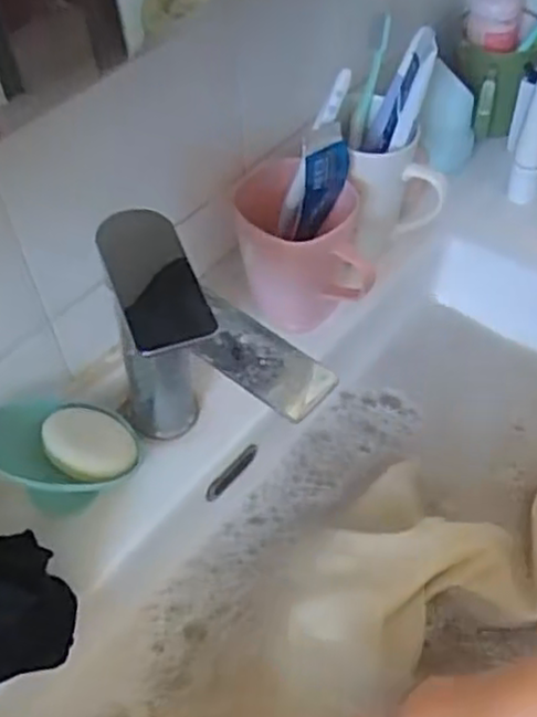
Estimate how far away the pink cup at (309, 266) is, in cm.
61.8
